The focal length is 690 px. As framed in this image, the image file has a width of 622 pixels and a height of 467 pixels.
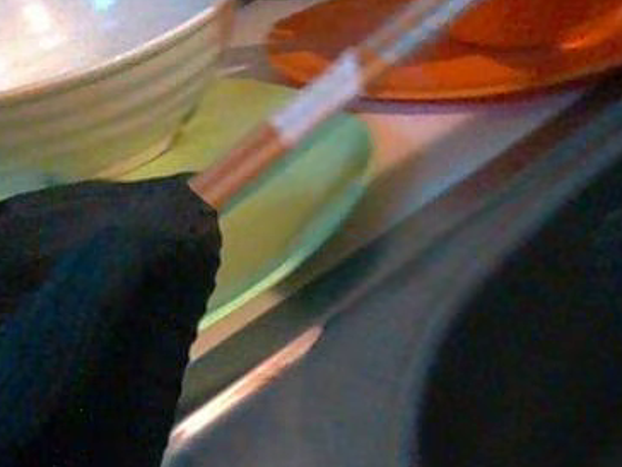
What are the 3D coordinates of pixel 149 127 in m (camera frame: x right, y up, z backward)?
(-0.062, 0.041, -0.267)

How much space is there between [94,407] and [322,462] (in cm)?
11.2

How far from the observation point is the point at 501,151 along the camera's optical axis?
0.861 ft

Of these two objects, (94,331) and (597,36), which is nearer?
(94,331)

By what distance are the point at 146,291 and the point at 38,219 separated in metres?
0.116

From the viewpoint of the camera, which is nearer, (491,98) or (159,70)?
(159,70)

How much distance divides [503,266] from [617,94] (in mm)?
112

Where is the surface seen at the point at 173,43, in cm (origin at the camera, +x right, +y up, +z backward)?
(-4.9, 6.8, -24.3)

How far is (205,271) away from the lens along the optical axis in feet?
0.308

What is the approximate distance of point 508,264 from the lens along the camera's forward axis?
8.71 inches

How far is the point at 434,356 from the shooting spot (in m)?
0.193

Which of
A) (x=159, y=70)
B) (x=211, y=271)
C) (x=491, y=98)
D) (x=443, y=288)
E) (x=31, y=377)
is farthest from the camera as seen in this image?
(x=491, y=98)

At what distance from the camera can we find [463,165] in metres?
0.261

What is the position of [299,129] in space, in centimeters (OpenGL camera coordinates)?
(-0.3, 3.0, -19.5)

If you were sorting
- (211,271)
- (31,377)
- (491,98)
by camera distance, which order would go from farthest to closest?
1. (491,98)
2. (211,271)
3. (31,377)

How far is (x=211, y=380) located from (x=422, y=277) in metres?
0.070

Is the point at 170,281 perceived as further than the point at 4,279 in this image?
No

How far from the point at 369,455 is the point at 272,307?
6.0 centimetres

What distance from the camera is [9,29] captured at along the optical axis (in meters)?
0.335

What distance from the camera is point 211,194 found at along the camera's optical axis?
0.639 ft

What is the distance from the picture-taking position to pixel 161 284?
0.263 ft

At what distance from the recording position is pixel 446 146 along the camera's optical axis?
274 mm

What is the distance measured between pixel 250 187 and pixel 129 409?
129 millimetres
